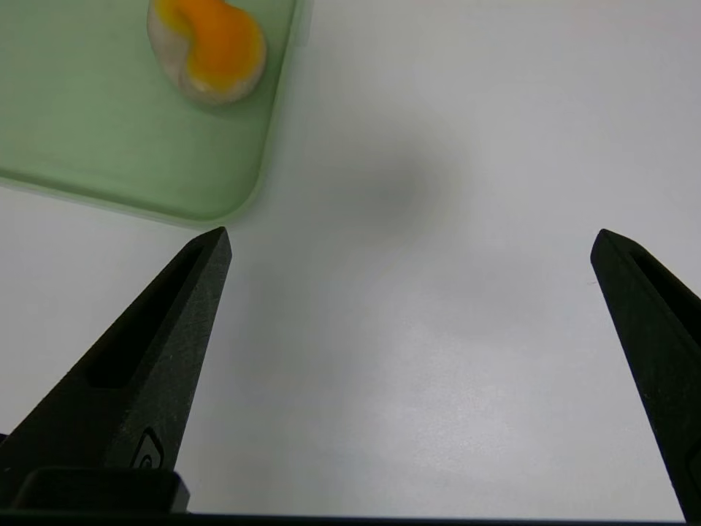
Q1. I want to know how far pixel [545, 134] is from pixel [370, 196]. Measure in inches. No need to be exact.
A1. 4 in

Q2. Estimate the distance from the camera to pixel [630, 275]. Measure in inches. No need to be exact.
A2. 4 in

Q3. What's the distance from my viewpoint to pixel [259, 329] (inches)? No need to be exact.
A3. 11 in

Q4. How far into the scene is pixel [545, 134], counting from the camera (inches)? No need to be exact.
A4. 10 in

Q5. Find the depth of pixel [370, 196]. Measure in inches. No need to be exact.
A5. 10 in

Q6. Depth of pixel [564, 389] from the viewer (inches)? No need to be exact.
A6. 10 in

